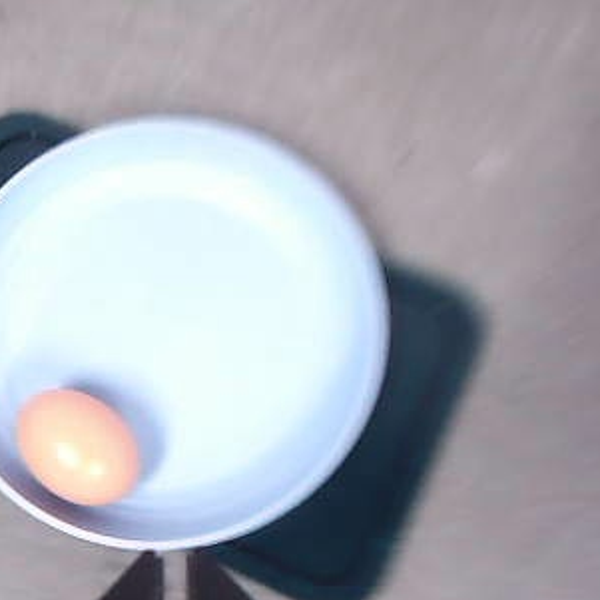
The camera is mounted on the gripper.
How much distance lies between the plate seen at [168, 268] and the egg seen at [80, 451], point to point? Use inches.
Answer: 4.2 in.
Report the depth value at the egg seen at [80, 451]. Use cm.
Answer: 37.7 cm.
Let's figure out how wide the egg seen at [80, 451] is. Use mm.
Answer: 50 mm.
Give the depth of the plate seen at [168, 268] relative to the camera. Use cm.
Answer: 43.2 cm.
